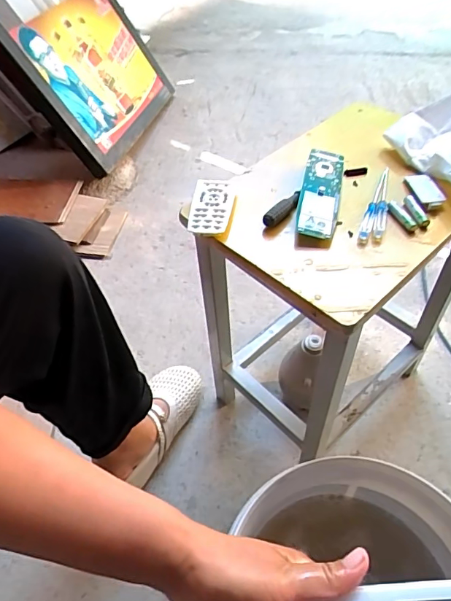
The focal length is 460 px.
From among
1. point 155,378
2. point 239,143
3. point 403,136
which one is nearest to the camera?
point 403,136

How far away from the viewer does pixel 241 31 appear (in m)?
2.095

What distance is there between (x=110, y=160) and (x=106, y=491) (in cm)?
106.4

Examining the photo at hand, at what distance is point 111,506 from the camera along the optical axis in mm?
303

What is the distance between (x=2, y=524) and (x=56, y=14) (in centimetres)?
128.1

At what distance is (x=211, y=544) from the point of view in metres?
0.295

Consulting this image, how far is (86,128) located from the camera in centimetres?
117.6

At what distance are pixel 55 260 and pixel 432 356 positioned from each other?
0.715m

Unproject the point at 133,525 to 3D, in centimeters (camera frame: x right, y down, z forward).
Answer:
(-6.1, 14.8, 30.0)

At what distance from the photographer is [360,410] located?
71.1 cm

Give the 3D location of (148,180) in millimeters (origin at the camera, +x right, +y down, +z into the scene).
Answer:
(-217, -338, 1284)

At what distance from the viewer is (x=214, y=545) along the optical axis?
294 mm

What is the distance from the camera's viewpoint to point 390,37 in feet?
6.108

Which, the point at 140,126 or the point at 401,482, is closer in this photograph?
the point at 401,482

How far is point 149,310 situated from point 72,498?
27.59 inches

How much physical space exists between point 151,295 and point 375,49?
1502 mm

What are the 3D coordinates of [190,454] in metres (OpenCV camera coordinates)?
(-0.059, 0.260, 0.771)

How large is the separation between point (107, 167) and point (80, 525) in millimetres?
1069

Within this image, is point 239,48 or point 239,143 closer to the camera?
point 239,143

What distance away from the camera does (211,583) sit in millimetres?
279

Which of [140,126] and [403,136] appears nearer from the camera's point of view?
[403,136]

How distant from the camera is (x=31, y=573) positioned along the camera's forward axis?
67.2cm

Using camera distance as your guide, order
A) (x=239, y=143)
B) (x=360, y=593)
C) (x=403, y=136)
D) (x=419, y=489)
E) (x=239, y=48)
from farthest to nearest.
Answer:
(x=239, y=48) > (x=239, y=143) > (x=403, y=136) > (x=419, y=489) > (x=360, y=593)
